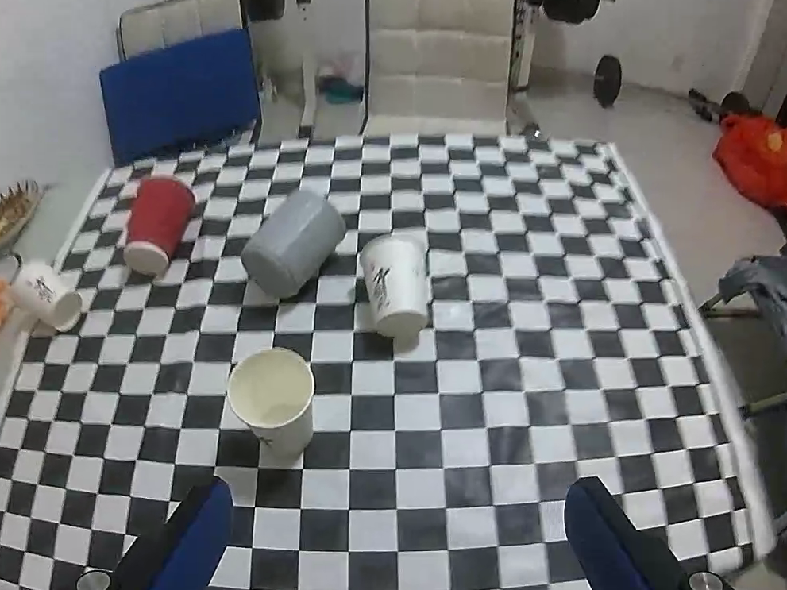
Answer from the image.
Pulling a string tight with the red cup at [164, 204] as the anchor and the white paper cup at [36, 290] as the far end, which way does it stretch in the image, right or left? left
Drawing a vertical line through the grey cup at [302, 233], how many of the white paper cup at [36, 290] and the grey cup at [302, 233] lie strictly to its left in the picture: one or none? one
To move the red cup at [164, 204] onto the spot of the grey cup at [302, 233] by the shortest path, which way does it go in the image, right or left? right
